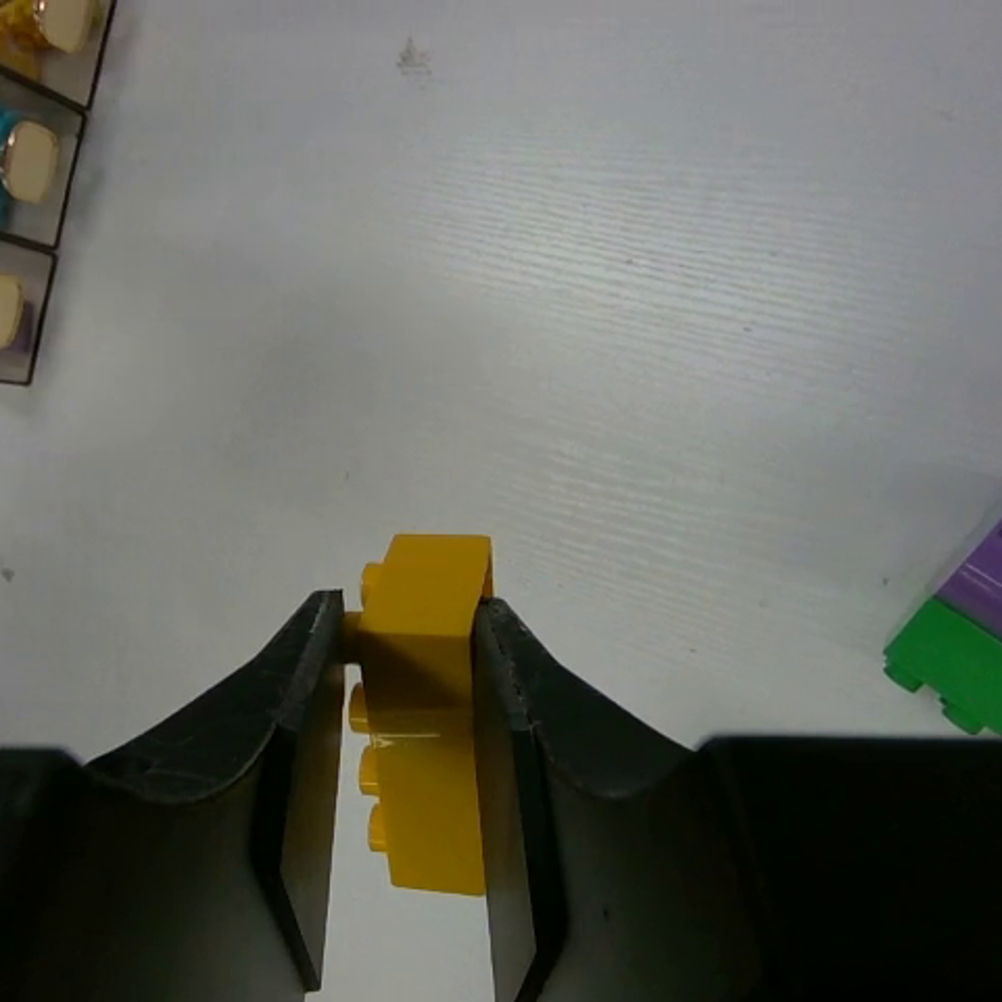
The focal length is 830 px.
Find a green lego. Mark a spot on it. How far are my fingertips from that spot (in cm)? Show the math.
Where the fingertips would meet: pixel (408, 613), depth ≈ 14.9 cm
Green lego: pixel (988, 687), depth ≈ 19.5 cm
Ahead = object depth - fingertip depth = 19.5 - 14.9 = 4.6 cm
Right of the fingertips ≈ 13.9 cm
Down from the fingertips ≈ 2.5 cm
Straight-line distance = √(ahead² + right² + down²) = √(4.6² + 13.9² + 2.5²) = 14.9 cm
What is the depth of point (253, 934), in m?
0.07
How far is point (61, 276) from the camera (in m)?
0.46
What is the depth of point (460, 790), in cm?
14.7
